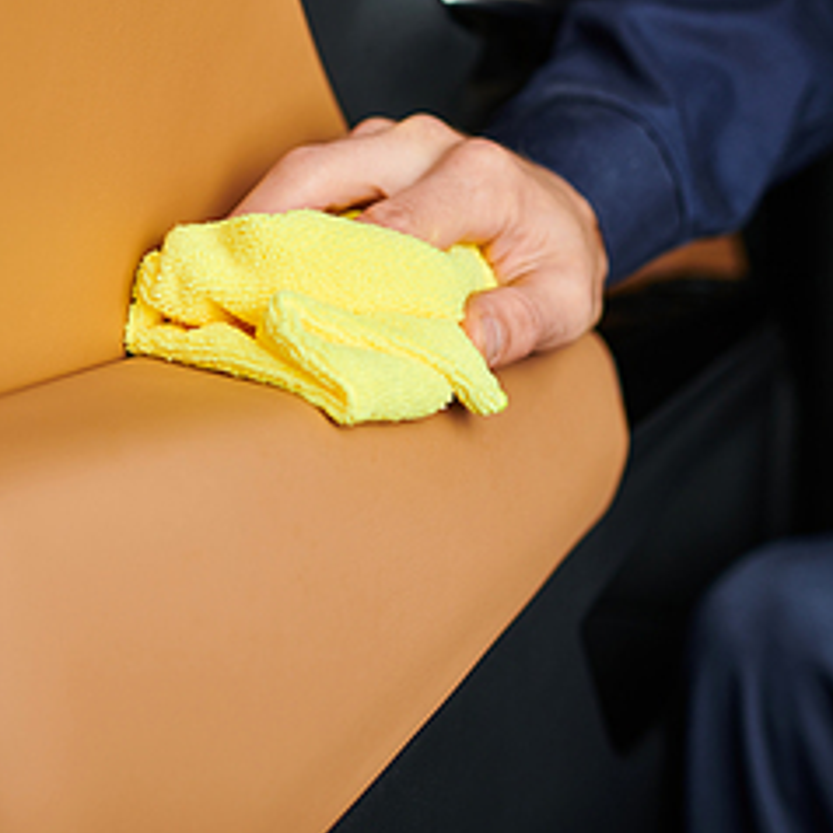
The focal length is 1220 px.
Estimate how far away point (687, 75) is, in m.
0.604
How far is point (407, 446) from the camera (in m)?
0.378
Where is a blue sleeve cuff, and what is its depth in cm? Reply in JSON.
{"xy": [603, 173], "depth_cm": 54.9}
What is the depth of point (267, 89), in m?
0.445
